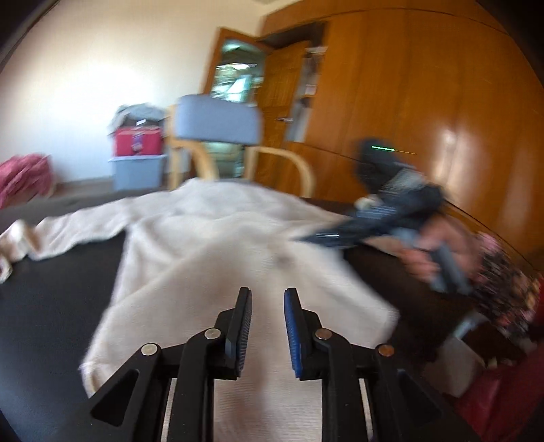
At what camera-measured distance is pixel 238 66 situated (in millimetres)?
2320

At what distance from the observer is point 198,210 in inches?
13.89

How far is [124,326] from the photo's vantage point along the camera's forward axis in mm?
133

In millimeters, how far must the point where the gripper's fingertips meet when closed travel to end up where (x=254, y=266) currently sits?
106

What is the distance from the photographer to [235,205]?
393 millimetres

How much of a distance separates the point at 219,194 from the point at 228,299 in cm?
27.0

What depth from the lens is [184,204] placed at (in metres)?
0.370

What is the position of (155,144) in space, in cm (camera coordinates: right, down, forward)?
(-107.0, -89.5, 166.2)

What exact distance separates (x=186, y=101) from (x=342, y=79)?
112.6 cm

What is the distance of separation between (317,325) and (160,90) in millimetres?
2589

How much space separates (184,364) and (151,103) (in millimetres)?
2563

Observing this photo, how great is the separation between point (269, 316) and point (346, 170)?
132.5 cm

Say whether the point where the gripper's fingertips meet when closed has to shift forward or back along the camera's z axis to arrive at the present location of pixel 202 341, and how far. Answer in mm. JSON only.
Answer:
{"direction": "back", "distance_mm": 60}

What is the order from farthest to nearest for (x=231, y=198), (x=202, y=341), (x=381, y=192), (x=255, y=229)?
(x=231, y=198) → (x=255, y=229) → (x=381, y=192) → (x=202, y=341)

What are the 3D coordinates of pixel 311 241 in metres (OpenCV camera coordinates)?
(0.046, 0.004, 0.215)

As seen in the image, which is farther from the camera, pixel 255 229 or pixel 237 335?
pixel 255 229

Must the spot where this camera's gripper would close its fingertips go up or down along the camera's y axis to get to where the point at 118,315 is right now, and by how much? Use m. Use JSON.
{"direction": "down", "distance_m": 0.033}

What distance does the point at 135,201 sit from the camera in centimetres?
35.1

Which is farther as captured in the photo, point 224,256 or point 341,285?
point 224,256

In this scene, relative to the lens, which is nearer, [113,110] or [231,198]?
[231,198]

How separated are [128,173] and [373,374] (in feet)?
7.405

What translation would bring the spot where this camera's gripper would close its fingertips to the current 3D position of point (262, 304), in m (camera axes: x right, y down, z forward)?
(-0.003, 0.029, 0.064)

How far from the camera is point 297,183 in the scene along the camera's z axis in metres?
1.689

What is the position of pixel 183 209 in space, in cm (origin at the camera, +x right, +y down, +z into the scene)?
(-15.1, -5.1, 35.5)

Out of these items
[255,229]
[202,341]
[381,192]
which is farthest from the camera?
[255,229]

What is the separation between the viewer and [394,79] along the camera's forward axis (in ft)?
2.668

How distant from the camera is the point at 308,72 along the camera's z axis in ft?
5.694
